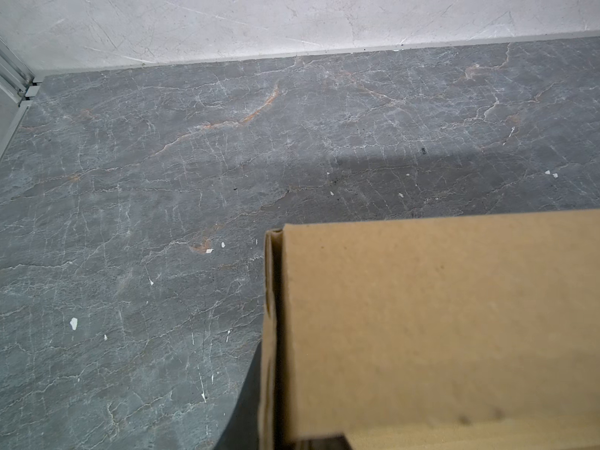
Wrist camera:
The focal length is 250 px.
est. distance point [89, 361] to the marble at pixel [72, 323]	37 mm
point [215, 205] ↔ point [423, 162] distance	234 mm
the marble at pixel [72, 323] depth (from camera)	216 mm
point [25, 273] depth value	230 mm
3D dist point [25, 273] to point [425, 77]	505 mm
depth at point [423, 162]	289 mm
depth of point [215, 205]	263 mm
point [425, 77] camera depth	342 mm
